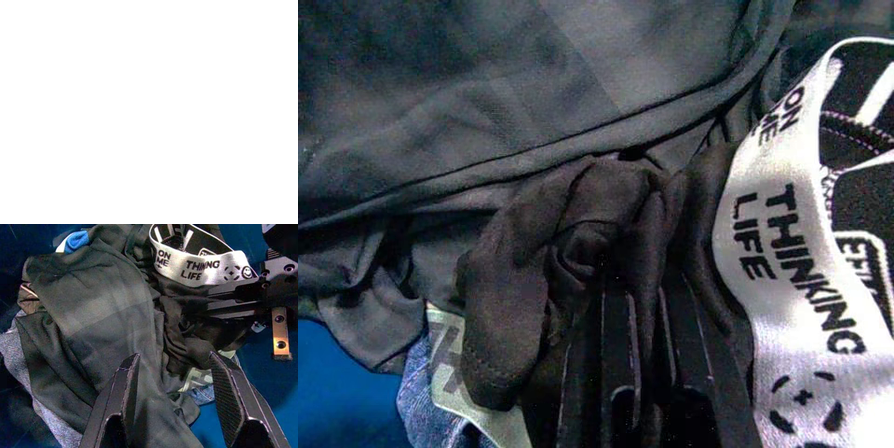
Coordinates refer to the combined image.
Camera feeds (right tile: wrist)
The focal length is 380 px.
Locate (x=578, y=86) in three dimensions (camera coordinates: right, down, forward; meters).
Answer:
(-0.005, -0.040, 0.113)

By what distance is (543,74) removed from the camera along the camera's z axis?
112mm

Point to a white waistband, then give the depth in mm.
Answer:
[773,243], 80 mm

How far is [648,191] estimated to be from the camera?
0.339 feet

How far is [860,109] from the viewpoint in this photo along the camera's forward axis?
0.313 feet

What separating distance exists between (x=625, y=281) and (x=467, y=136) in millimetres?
65

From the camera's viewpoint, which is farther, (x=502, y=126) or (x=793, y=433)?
(x=502, y=126)

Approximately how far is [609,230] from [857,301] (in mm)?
56

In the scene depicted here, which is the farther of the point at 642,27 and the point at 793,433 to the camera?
the point at 642,27

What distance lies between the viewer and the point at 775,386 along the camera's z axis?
0.08m

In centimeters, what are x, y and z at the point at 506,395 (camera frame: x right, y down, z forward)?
(-2.3, 4.6, 10.0)

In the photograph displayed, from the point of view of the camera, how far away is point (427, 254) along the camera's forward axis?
129 millimetres

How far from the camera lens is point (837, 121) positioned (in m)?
0.10

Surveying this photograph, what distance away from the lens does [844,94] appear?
0.10 metres

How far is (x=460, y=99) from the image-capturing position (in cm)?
11.1

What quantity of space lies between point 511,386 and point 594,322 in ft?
0.10

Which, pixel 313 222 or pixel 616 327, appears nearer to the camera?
pixel 616 327
